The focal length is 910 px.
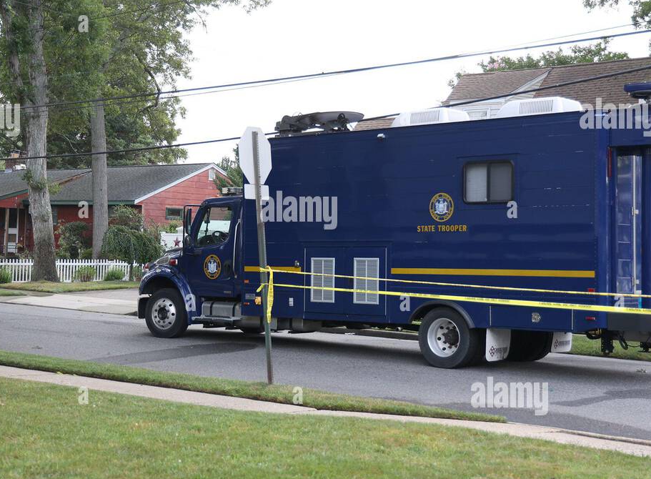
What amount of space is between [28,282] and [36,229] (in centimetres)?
182

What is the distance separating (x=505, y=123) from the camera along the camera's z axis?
1279 cm

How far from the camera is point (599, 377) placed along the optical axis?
501 inches

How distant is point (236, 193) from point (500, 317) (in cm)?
588

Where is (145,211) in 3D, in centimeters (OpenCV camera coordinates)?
(-779, -119, 3926)

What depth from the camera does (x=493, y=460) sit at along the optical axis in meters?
6.68

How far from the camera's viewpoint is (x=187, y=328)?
1790 cm

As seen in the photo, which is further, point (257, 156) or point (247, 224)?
point (247, 224)

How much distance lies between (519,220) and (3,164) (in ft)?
225

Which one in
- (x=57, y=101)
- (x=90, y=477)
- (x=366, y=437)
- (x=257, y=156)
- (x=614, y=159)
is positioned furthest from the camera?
(x=57, y=101)

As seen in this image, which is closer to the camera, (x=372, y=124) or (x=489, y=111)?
(x=489, y=111)

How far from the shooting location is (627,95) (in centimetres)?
2832

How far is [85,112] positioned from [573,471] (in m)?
28.8

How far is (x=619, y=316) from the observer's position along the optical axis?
39.2 feet

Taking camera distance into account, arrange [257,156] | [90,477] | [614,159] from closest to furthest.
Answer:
[90,477] < [257,156] < [614,159]

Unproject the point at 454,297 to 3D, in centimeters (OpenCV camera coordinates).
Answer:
(186, 83, 1323)

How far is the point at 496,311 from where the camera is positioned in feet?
42.1

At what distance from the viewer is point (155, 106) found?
43.0m

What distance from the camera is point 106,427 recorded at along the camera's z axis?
25.2 ft

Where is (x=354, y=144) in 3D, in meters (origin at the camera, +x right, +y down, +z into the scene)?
(0.45, -1.51, 14.46)

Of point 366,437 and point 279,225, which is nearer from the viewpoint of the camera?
point 366,437

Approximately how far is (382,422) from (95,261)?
25723mm

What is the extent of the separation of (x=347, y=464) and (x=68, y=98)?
2421 cm
